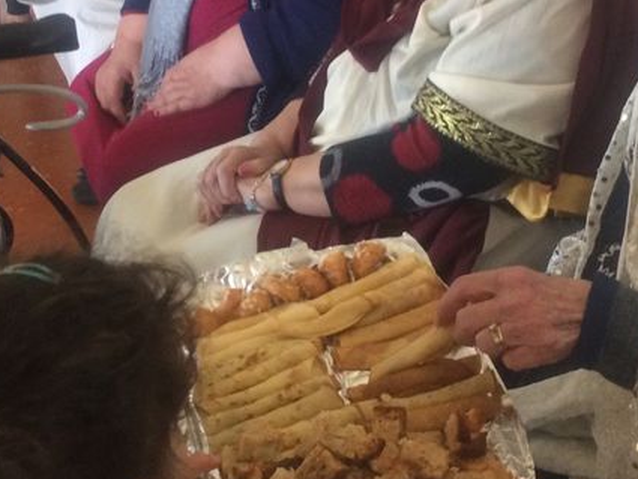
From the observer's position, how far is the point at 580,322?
109 cm

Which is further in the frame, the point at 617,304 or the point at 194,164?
the point at 194,164

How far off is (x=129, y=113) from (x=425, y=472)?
50.6 inches

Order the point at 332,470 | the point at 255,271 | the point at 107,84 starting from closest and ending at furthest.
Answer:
the point at 332,470 → the point at 255,271 → the point at 107,84

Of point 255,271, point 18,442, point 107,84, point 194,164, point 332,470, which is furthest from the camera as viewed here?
point 107,84

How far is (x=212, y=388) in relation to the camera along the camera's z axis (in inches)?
46.0

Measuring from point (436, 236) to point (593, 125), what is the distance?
0.84 feet

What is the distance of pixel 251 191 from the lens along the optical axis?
1.62m

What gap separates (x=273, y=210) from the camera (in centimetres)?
159

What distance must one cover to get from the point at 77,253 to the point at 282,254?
40 centimetres

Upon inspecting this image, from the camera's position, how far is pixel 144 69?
84.8 inches

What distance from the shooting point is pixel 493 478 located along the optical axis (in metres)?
1.06

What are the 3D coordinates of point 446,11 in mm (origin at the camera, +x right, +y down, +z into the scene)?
(164, -293, 1409)

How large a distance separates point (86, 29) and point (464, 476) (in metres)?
1.77

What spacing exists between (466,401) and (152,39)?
48.3 inches

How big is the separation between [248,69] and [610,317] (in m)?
0.99

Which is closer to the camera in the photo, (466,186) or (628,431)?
(628,431)

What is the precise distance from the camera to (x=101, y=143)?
2.11 m

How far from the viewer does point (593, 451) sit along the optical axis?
1173 millimetres

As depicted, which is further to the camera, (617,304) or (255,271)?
(255,271)

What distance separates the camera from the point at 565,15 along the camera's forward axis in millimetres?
1317

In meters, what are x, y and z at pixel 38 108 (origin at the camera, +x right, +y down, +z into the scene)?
(-0.81, -0.38, 3.17)

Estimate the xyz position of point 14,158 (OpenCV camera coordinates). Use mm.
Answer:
(-609, -163, 2218)
